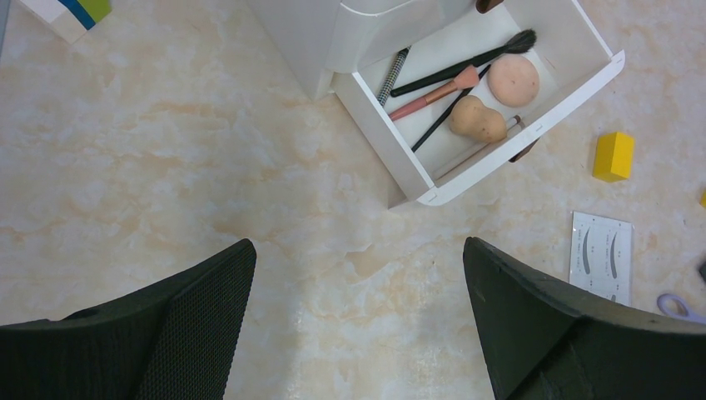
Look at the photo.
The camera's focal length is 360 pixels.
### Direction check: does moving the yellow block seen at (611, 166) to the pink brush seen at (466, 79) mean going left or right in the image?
left

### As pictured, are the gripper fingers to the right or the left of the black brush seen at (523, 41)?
left

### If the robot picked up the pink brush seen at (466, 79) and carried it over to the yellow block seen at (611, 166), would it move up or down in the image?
down

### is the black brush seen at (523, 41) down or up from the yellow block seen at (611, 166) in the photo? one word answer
up

